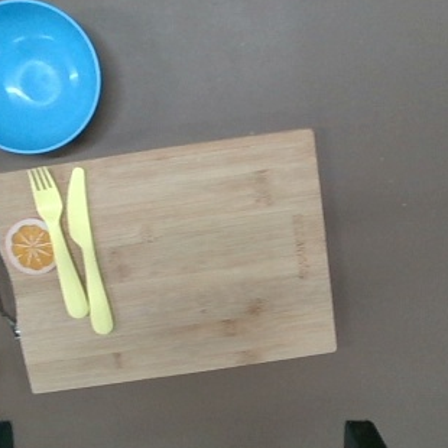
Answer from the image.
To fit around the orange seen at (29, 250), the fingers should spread 4.6 cm.
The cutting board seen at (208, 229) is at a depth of 56.7 cm.
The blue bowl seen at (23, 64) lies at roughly 53.7 cm from the camera.
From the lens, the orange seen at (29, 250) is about 56.5 cm away.
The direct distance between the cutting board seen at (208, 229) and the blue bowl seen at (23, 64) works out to 24.0 cm.
